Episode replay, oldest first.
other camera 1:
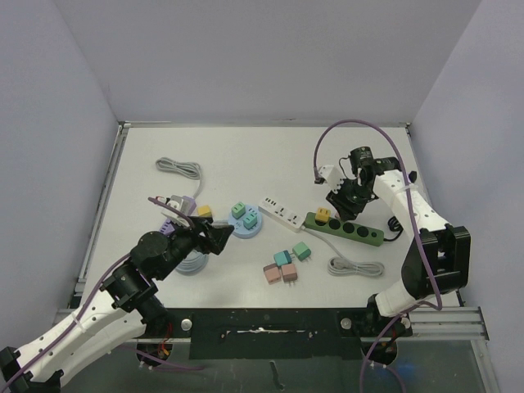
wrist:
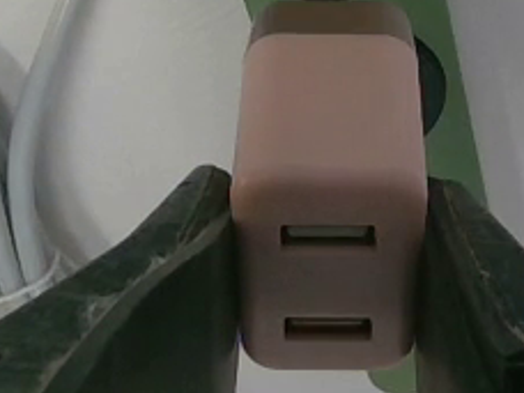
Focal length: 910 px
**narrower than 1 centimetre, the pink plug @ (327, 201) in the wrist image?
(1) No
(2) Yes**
1

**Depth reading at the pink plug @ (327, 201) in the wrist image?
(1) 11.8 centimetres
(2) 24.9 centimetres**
1

